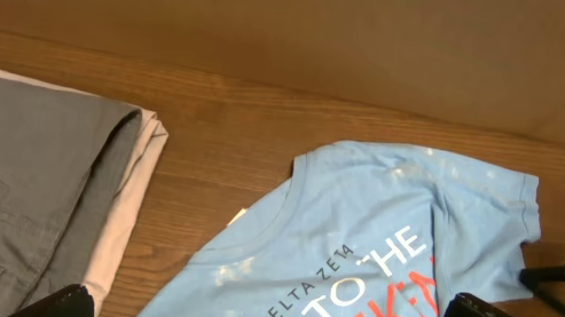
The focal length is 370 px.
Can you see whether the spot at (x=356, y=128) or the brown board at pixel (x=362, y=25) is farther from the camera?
spot at (x=356, y=128)

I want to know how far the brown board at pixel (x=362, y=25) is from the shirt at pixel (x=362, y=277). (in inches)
10.9

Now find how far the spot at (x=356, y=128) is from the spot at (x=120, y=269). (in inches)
13.4

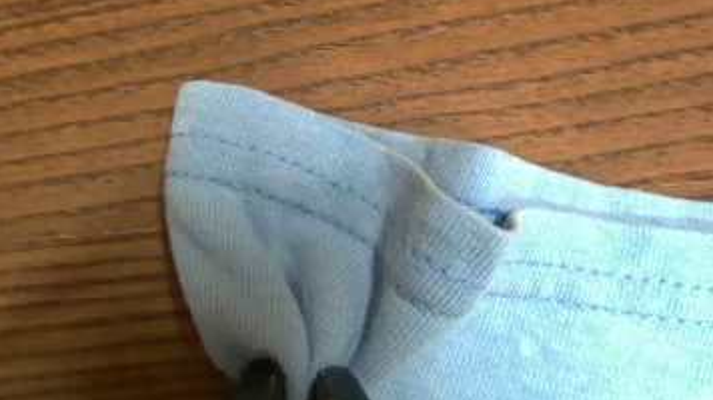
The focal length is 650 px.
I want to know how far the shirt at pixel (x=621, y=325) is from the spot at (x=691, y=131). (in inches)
1.6

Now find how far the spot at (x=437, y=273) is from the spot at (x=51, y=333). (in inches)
2.5

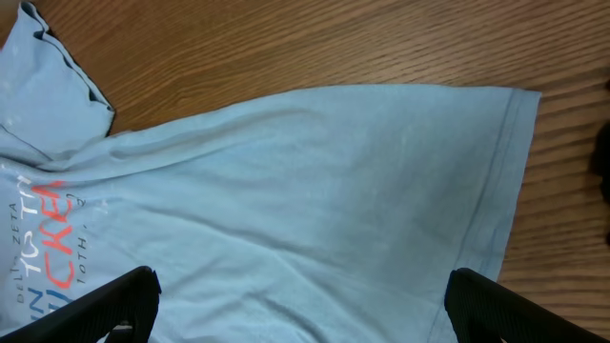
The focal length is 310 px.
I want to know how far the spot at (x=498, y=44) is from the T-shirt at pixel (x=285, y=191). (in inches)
7.5

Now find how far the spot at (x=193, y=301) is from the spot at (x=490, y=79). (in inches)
13.3

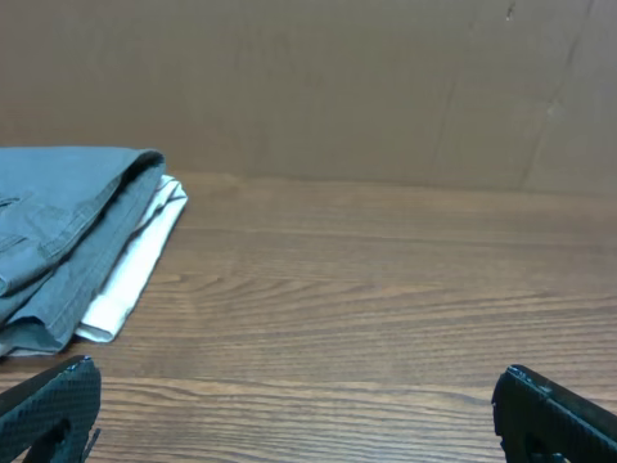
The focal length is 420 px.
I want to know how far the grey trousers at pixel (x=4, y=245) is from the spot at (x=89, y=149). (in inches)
7.2

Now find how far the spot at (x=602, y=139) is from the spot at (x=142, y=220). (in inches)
25.1

